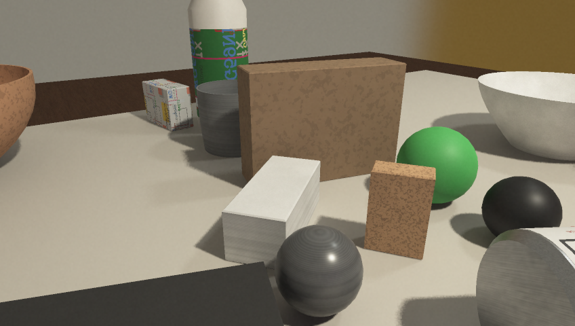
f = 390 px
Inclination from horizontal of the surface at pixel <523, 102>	73 deg
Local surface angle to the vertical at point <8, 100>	9 deg
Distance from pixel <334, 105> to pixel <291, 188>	3.7 inches
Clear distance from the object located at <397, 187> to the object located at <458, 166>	1.5 inches
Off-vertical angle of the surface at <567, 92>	30 deg
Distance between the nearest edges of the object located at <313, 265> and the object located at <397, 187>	1.4 inches
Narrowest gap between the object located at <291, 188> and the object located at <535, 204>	4.3 inches
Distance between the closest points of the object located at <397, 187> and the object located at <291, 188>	1.6 inches
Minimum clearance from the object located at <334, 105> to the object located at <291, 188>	0.3 inches
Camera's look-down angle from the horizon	23 deg
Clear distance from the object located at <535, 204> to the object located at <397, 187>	1.5 inches
